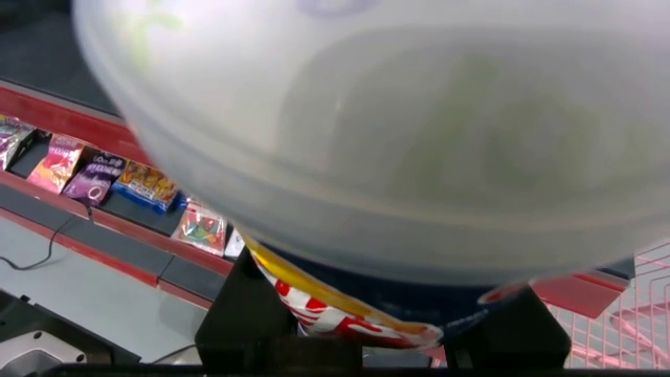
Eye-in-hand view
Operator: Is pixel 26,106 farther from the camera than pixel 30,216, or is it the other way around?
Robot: pixel 30,216
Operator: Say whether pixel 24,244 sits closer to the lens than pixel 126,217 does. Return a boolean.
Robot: false
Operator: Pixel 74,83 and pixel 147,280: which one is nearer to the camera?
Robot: pixel 74,83
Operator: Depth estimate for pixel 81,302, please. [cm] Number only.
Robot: 118.7
